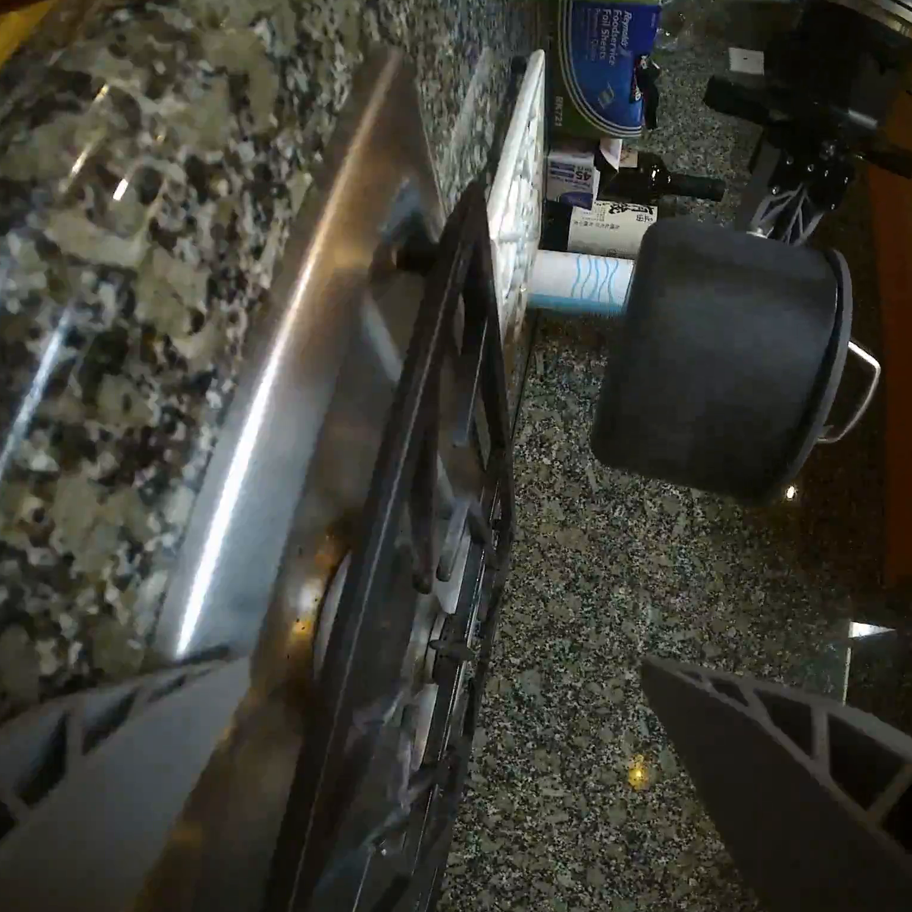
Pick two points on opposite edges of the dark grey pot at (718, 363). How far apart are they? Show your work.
True size ≈ 13.5 cm
Edges: (710, 493), (774, 240)
Size in the image = √((774 − 710)² + (493 − 240)²) = 261 px
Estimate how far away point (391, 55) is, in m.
0.162
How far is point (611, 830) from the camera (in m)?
0.585
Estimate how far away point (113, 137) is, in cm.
8.6
